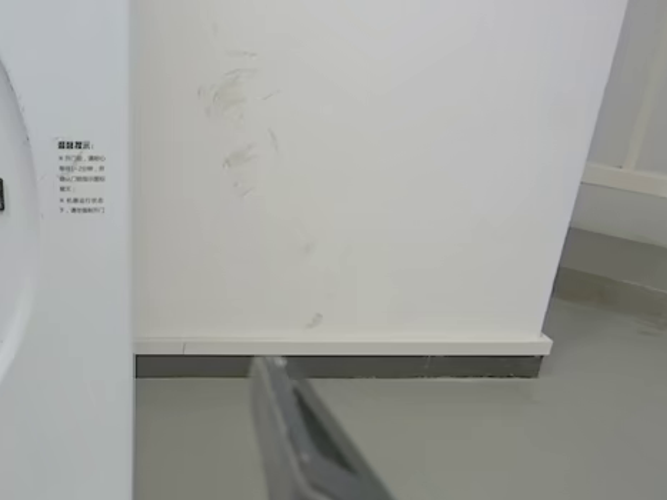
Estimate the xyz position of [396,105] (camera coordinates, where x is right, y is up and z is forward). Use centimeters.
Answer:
(7.7, 19.8, 108.9)

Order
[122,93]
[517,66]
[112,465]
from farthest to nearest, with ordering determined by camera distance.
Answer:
[517,66] → [112,465] → [122,93]

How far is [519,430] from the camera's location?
3.776 ft

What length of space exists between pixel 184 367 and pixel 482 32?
63.7 cm

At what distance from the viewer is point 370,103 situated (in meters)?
1.078

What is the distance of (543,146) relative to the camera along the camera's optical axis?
1.164 metres

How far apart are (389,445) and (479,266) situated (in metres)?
0.316

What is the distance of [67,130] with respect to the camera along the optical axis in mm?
416

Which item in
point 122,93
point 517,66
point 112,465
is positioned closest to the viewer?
point 122,93

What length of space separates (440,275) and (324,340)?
19.9 cm

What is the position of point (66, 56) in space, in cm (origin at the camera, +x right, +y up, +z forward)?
(-15.2, 11.5, 40.2)

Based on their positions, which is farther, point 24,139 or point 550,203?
point 550,203

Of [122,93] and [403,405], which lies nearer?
[122,93]

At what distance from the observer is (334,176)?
43.44 inches

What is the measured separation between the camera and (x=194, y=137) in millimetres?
1034

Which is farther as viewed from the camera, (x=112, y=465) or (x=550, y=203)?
(x=550, y=203)

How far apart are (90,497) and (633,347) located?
3.875 feet

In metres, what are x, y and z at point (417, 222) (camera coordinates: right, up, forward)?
(0.115, 0.039, 1.159)

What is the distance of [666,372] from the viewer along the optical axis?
1.396m

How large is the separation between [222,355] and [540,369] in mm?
545

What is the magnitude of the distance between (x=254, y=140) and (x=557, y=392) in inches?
25.23

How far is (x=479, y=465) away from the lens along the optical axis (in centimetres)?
105.6

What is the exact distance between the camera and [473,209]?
1.172m
